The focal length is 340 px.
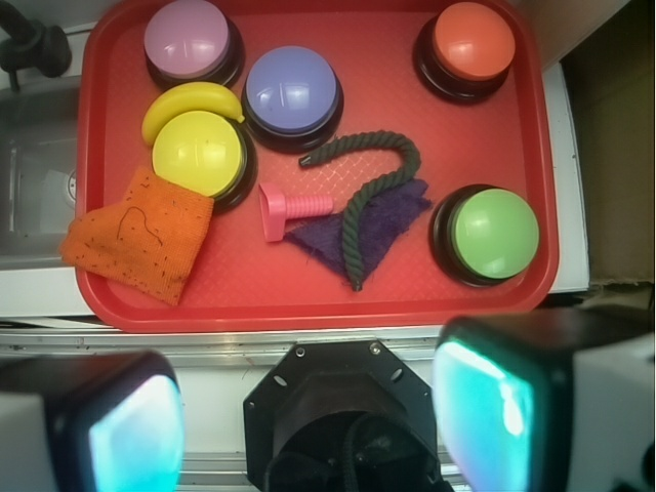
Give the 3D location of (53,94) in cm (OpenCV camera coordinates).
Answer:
(-24.5, -14.8, 29.8)

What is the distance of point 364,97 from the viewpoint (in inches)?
11.74

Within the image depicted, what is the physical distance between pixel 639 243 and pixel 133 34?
1.641 ft

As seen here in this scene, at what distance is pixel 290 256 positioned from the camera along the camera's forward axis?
0.29 metres

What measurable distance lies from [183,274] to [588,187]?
390 millimetres

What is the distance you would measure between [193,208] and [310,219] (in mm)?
92

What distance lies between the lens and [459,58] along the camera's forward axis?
0.886 feet

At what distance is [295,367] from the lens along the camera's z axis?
0.883 feet

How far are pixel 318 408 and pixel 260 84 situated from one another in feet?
0.78

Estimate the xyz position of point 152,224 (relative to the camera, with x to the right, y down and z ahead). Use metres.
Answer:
(-0.118, -0.019, 0.248)

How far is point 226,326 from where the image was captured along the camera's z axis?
0.921 feet

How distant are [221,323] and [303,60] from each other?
0.725 feet

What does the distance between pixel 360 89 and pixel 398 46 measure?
0.185 feet

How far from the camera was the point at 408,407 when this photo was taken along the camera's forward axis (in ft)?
0.88

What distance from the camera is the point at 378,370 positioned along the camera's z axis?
0.27 meters

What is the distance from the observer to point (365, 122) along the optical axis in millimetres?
297

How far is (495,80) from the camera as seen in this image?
0.937 ft

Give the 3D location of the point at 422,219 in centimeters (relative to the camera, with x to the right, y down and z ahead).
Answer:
(9.7, -2.7, 29.4)
